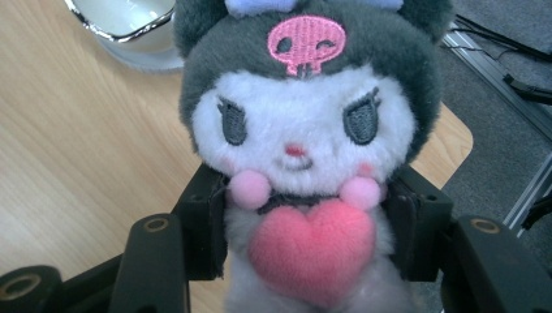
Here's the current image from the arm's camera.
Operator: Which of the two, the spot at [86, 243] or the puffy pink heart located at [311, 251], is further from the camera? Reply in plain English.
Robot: Of the spot at [86, 243] and the puffy pink heart located at [311, 251], the one farther from the camera is the spot at [86, 243].
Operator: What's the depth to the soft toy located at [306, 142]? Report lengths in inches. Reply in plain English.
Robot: The soft toy located at [306, 142] appears at a camera distance of 2.9 in.
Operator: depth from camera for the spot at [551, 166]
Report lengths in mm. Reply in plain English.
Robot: The z-distance from the camera to the spot at [551, 166] is 1121 mm.
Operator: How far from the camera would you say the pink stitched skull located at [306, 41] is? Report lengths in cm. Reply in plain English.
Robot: The range from the camera to the pink stitched skull located at [306, 41] is 6.9 cm.
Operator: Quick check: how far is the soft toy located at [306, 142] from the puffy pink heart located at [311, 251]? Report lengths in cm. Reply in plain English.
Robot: The puffy pink heart located at [311, 251] lies at a distance from the soft toy located at [306, 142] of about 2.8 cm.
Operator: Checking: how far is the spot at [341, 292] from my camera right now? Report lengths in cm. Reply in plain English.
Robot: Measured from the camera, the spot at [341, 292] is 7.2 cm away.
